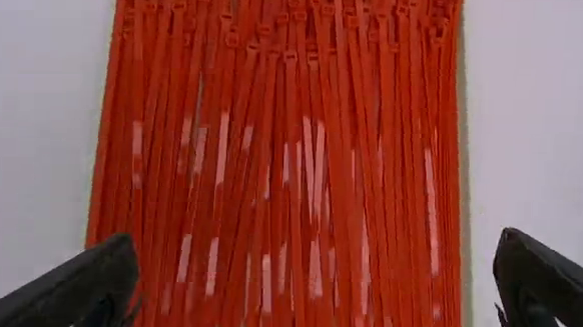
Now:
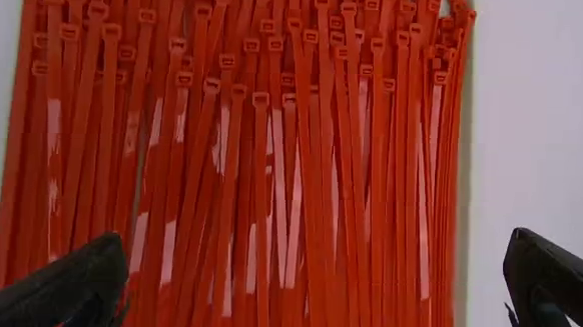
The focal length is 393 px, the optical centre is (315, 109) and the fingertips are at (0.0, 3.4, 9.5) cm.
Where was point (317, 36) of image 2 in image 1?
[333, 10]
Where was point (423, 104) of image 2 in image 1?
[423, 63]
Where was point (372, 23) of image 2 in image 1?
[377, 0]
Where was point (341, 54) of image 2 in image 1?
[352, 23]
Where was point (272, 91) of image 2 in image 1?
[299, 52]
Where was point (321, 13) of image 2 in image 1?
out of view
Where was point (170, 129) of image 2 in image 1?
[221, 80]
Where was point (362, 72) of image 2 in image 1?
[370, 38]
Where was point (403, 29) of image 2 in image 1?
[403, 4]
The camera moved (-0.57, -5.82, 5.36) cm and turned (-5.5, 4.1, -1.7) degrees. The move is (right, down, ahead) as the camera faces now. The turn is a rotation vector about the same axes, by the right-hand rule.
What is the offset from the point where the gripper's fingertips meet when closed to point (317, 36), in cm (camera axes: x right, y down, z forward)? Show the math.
Same point in image 1: (333, 10)
Lens distortion: small
Without the rotation = (333, 10) rotated by (5.5, -4.1, 1.7) degrees = (309, -31)
Disparity in y = -31 - 36 = -67 px
Pixels from centre = -31 - 109 = -140 px
Depth = (focal length * move down - pixels from centre * move ahead) / disparity = (393 * (-5.82) - (-140) * 5.36) / (-67) = (-2287.26 - (-750.4)) / (-67) = -1536.86 / (-67) = 22.9 cm
Right of the camera = (x - centre x) * depth / focal length = (317 - 315) * 22.9 / 393 = 0.1 cm
Down from the camera = (y - centre y) * depth / focal length = (36 - 109) * 22.9 / 393 = -4.3 cm
Offset = (right, down, depth) - fingertips = (0.1, -4.3, 22.9) - (0.0, 3.4, 9.5) = (0.1, -7.7, 13.4) cm
If I closed now, would that point be between the fingertips? no
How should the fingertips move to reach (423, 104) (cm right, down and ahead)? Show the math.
Same point in image 1: (423, 63)
Lens distortion: small
Without the rotation = (423, 63) rotated by (5.5, -4.1, 1.7) degrees = (397, 28)
Disparity in y = 28 - 104 = -76 px
Pixels from centre = 28 - 109 = -81 px
Depth = (focal length * move down - pixels from centre * move ahead) / disparity = (393 * (-5.82) - (-81) * 5.36) / (-76) = (-2287.26 - (-434.16)) / (-76) = -1853.1 / (-76) = 24.4 cm
Right of the camera = (x - centre x) * depth / focal length = (423 - 315) * 24.4 / 393 = 6.7 cm
Down from the camera = (y - centre y) * depth / focal length = (104 - 109) * 24.4 / 393 = -0.3 cm
Offset = (right, down, depth) - fingertips = (6.7, -0.3, 24.4) - (0.0, 3.4, 9.5) = (6.7, -3.7, 14.9) cm
If I closed now, would that point be between the fingertips? no
